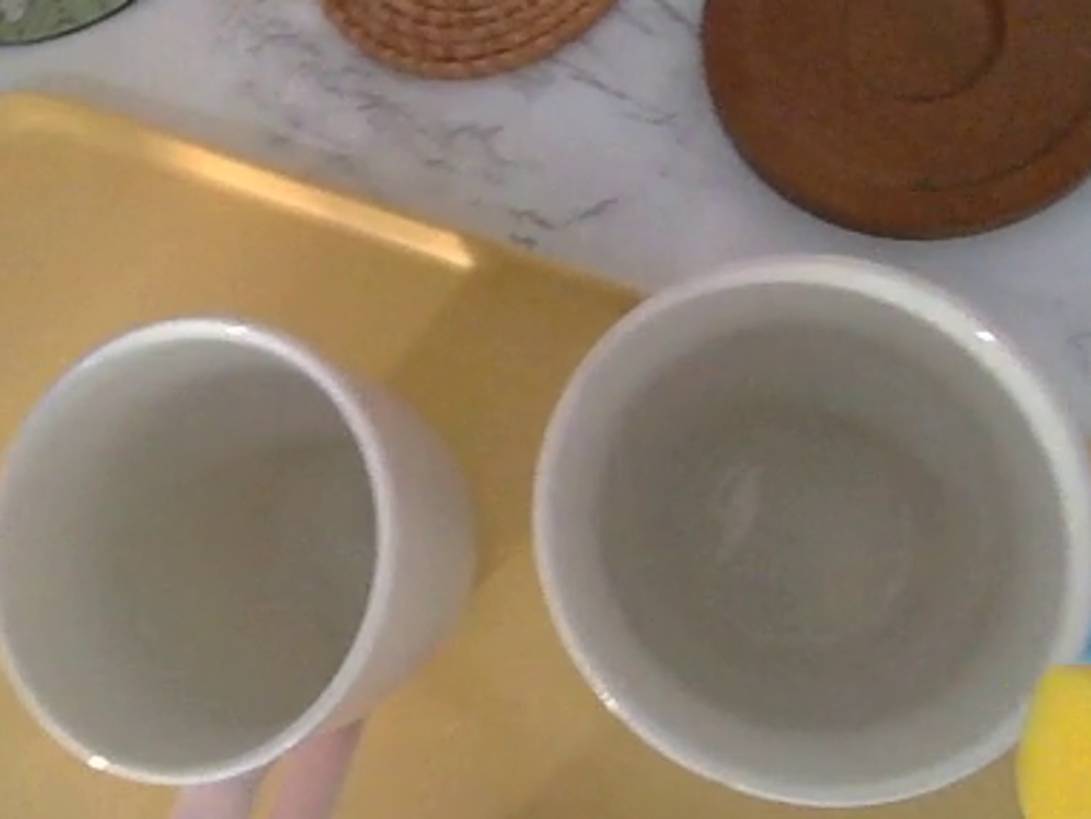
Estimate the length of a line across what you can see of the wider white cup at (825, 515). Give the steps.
Physical span ≈ 8.1 cm
Edge pixels: (661, 751), (969, 310)
Span in the image = √((969 − 661)² + (751 − 310)²) = 538 px
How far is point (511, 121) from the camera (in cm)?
31.6
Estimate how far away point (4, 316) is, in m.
0.342
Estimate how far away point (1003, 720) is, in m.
0.157
